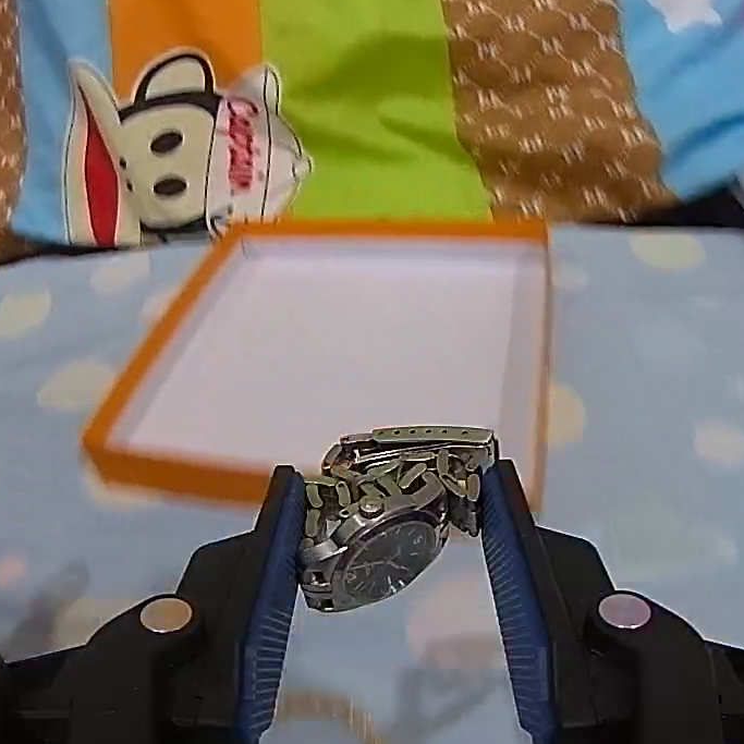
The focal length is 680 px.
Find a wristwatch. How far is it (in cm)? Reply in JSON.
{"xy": [388, 495], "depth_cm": 11.7}
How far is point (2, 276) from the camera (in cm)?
48.5
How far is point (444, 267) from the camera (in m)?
0.423
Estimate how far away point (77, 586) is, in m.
0.259
